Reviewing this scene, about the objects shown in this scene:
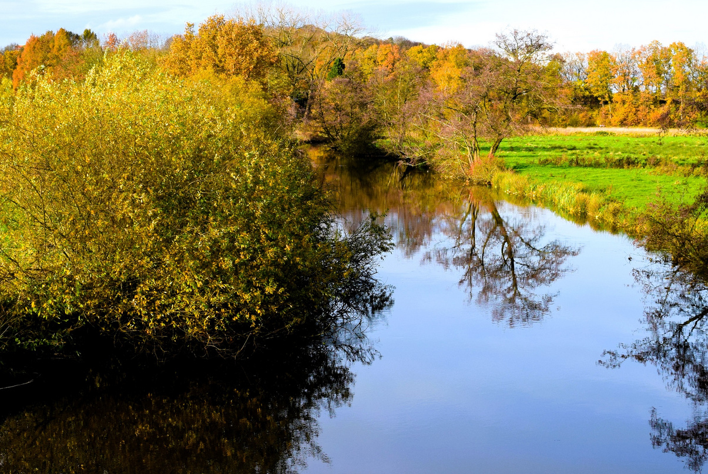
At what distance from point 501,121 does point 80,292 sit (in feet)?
101

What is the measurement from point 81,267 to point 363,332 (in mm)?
6425

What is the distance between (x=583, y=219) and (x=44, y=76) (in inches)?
874

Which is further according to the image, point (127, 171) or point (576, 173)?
point (576, 173)

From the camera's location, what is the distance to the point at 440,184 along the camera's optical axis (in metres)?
43.1

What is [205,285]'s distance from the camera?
12.8 metres

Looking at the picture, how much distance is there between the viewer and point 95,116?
12909 mm

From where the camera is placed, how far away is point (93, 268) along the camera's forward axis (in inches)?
500

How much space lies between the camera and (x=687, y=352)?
14566 mm

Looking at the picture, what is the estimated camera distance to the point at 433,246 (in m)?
26.1

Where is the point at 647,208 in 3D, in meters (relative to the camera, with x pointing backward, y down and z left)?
(-24.68, -1.01, -10.21)

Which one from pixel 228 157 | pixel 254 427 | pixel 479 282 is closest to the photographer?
pixel 254 427

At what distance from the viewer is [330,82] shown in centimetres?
6048

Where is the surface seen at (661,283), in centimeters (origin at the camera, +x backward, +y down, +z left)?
(-1971, 131, -860)

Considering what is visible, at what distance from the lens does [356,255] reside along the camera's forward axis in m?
18.4

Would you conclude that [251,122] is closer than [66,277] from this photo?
No

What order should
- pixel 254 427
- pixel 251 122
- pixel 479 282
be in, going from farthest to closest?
pixel 251 122, pixel 479 282, pixel 254 427

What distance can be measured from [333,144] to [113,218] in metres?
50.9

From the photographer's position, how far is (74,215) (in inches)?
503

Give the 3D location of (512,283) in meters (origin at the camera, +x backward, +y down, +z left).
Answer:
(-20.97, 1.37, -4.68)

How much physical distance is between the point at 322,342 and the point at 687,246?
1000 centimetres

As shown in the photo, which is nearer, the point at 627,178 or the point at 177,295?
the point at 177,295

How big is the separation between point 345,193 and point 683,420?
27.5 metres
